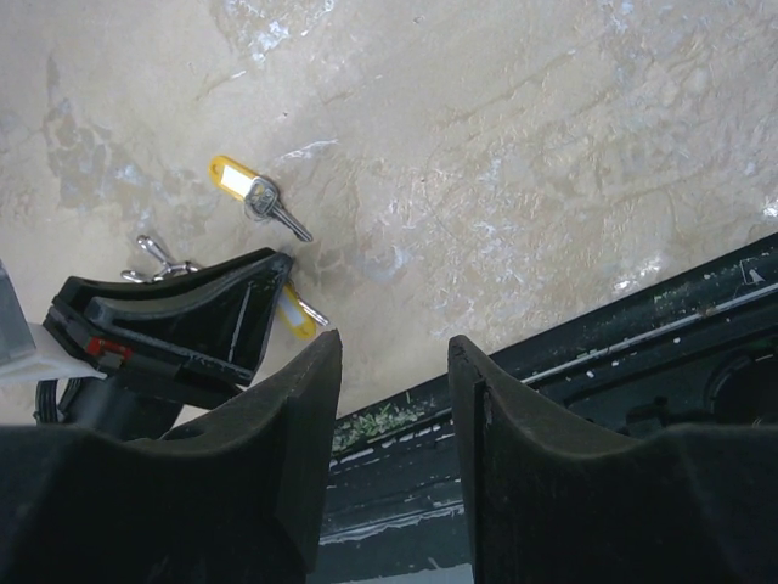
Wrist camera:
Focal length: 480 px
axial distance tip to the yellow tag at x=227, y=173 - 18 centimeters
gripper advance to level with the silver key at x=263, y=201 - 17 centimeters
sideways alignment to the yellow tag at x=227, y=173 - 11 centimeters left
